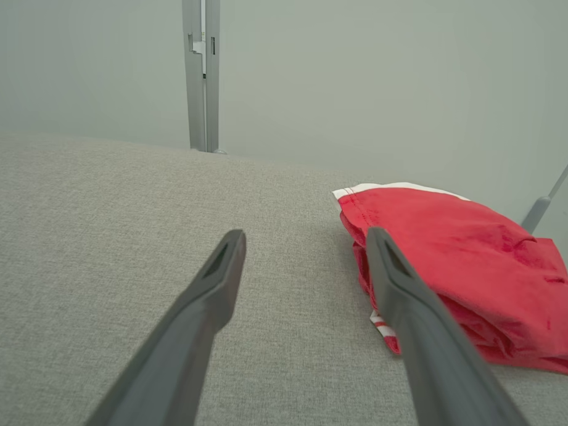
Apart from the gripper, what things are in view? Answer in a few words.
Red and white cloth, grey speckled surface, metal bars, pale wall
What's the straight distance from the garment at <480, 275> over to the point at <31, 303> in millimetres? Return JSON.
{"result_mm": 316}
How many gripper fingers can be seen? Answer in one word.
Two
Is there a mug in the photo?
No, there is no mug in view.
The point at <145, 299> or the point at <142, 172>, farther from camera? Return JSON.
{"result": "point at <142, 172>"}
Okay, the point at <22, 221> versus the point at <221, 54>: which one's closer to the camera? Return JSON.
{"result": "point at <22, 221>"}
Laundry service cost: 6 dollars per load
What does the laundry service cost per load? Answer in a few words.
6 dollars
